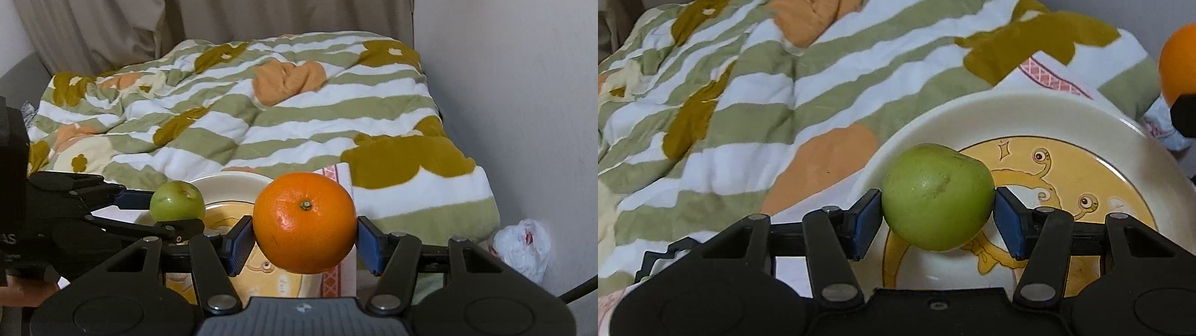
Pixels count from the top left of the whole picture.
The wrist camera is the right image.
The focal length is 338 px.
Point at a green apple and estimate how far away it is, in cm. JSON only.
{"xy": [938, 197], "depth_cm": 13.4}
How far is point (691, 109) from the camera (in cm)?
49.1
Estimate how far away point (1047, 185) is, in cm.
19.6
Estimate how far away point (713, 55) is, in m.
0.602
